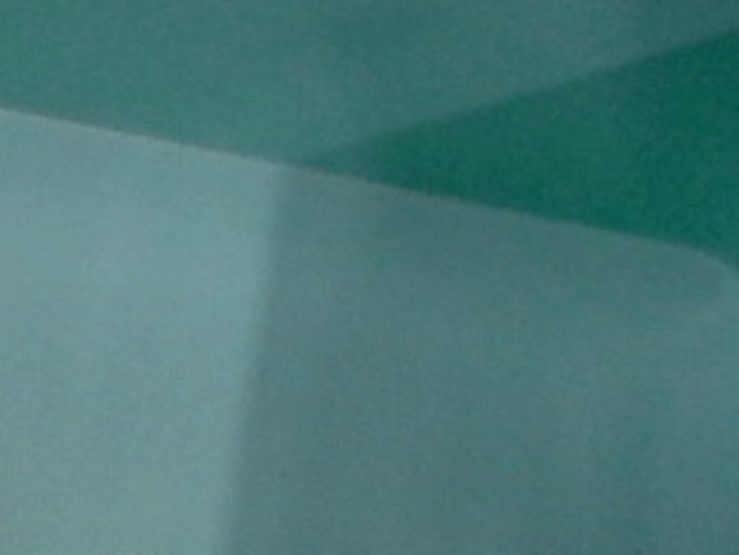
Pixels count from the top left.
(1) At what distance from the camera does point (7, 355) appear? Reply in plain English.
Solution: In camera coordinates, point (7, 355) has a depth of 16.3 centimetres.
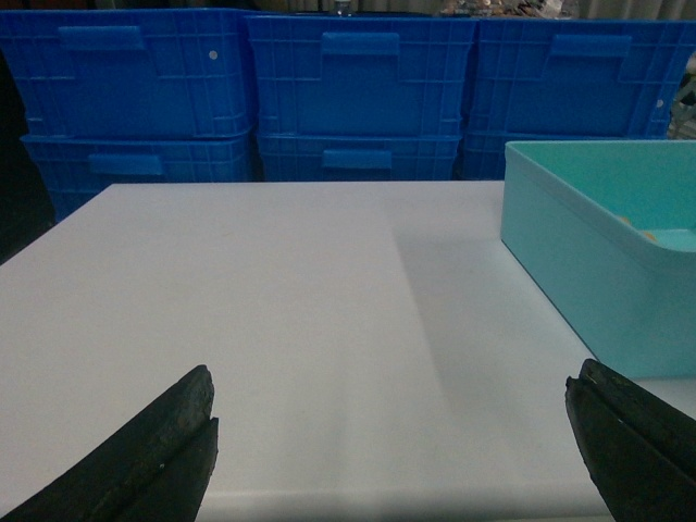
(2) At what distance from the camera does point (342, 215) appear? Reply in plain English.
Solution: In camera coordinates, point (342, 215) has a depth of 52.5 centimetres.
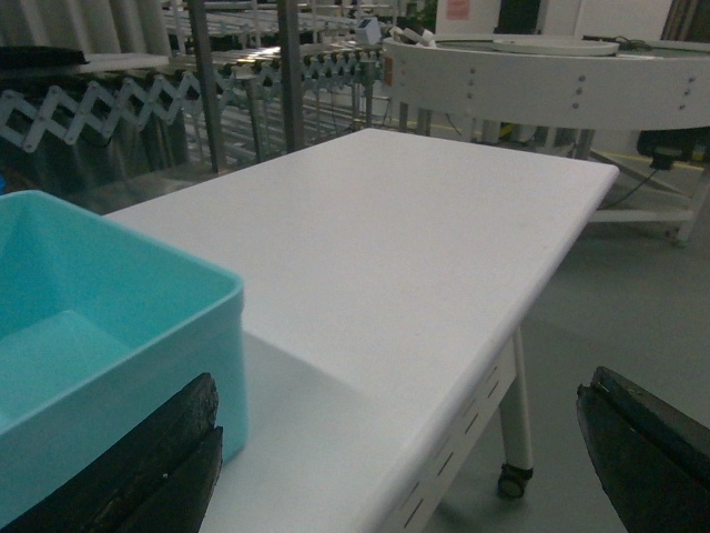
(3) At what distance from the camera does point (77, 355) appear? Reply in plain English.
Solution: In camera coordinates, point (77, 355) has a depth of 32.3 centimetres.
